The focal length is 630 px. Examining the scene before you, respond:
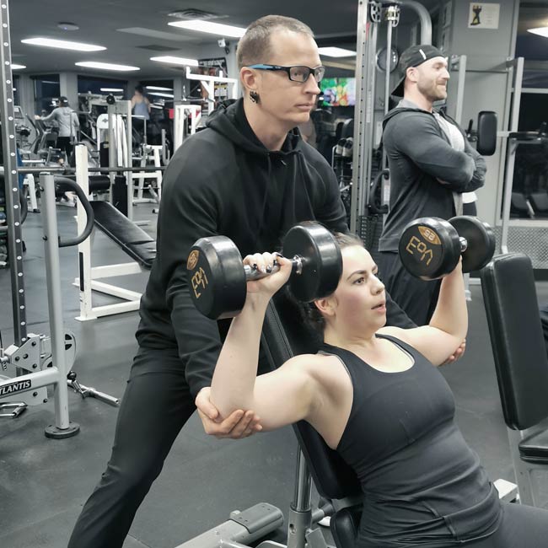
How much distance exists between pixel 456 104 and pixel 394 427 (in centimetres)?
386

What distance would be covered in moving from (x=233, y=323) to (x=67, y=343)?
6.55 feet

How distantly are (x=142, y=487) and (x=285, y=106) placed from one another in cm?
85

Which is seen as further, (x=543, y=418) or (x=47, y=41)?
(x=47, y=41)

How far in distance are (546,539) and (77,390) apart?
2.22 metres

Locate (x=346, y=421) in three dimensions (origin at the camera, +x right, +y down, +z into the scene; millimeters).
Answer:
(129, 265, 1122)

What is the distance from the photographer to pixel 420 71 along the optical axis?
8.09 feet

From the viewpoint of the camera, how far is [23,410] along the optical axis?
274 cm

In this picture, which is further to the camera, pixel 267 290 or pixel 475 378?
pixel 475 378

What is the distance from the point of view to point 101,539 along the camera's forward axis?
1.28 m

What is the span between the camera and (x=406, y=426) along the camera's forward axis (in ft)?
3.67

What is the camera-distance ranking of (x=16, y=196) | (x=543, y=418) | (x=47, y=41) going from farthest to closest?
(x=47, y=41) > (x=16, y=196) > (x=543, y=418)

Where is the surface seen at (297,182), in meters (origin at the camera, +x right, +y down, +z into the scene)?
(0.05, -0.22, 1.48)

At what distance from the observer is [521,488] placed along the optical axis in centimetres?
166

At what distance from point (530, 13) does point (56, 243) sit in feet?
17.4

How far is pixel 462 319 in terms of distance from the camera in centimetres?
142

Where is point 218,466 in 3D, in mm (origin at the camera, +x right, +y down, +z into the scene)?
(-201, 701, 2277)

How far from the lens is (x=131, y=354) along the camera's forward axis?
3.50 meters

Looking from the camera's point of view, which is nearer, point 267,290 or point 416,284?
point 267,290

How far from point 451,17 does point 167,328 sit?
16.6 feet

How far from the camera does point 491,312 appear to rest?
1.49 metres

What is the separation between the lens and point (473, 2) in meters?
5.35

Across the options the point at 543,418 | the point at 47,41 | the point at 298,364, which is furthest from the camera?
the point at 47,41
